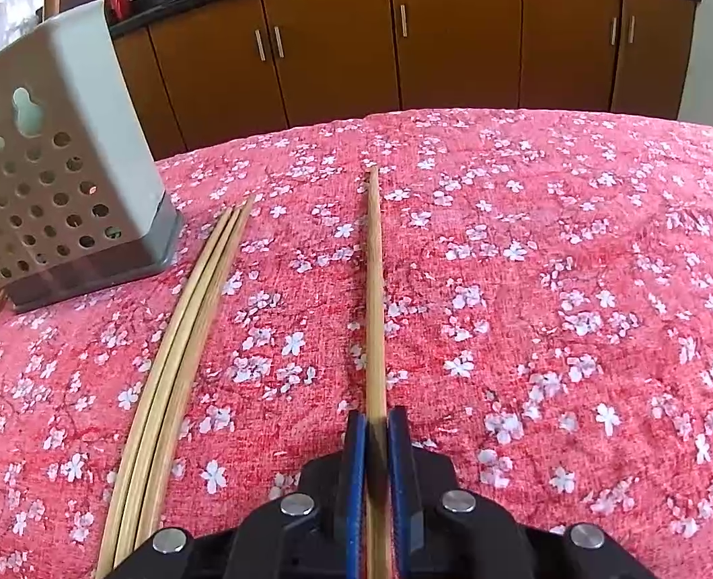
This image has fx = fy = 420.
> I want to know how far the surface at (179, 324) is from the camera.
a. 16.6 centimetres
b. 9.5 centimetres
a. 16.6 centimetres
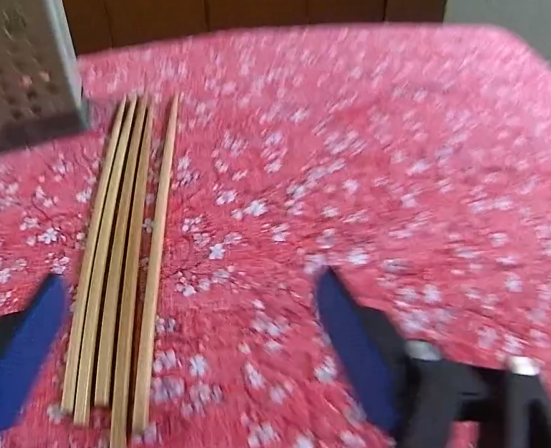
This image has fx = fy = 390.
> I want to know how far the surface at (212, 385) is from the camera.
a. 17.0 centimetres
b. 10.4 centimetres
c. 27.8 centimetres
a. 17.0 centimetres
